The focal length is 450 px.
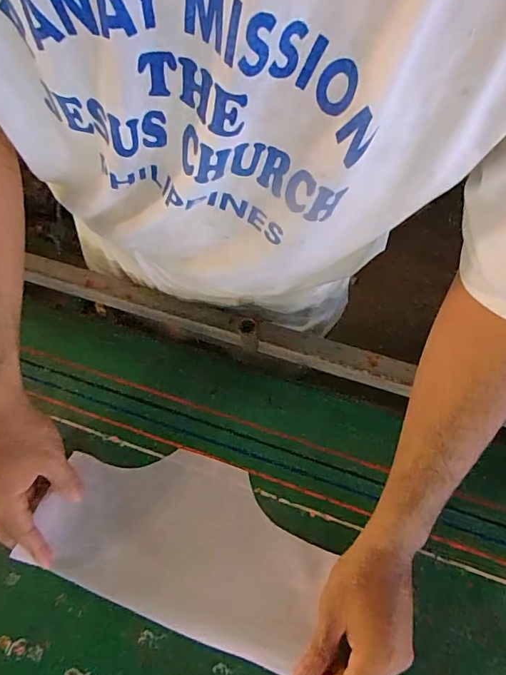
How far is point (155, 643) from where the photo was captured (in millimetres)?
435

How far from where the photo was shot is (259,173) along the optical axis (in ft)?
0.954

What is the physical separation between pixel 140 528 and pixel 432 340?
34.0cm

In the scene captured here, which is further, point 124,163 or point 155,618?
point 155,618

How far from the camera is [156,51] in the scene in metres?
0.227

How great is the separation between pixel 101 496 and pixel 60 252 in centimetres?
36.2

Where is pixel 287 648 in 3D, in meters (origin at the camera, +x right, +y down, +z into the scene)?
(0.031, 0.273, 0.402)

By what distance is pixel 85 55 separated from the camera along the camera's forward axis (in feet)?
0.767

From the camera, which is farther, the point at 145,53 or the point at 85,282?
the point at 85,282

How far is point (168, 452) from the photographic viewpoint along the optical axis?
1.635ft

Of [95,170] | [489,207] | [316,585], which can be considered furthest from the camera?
[316,585]

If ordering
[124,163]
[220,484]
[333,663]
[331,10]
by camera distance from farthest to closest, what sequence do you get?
[220,484] > [333,663] > [124,163] > [331,10]

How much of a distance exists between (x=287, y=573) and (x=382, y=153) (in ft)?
1.248

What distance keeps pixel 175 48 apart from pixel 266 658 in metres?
0.464

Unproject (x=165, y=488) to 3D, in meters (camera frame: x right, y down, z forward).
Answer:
(-0.090, 0.158, 0.485)

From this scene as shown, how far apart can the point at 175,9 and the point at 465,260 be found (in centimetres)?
25.3

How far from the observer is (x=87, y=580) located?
447 mm

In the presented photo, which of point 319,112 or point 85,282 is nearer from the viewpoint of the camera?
point 319,112

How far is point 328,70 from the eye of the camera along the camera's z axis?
8.31 inches

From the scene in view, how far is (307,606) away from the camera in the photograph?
0.419m

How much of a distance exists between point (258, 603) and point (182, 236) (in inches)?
13.50

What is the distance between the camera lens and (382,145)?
0.244 m

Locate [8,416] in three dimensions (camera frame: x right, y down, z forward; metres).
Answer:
(-0.216, 0.070, 0.418)
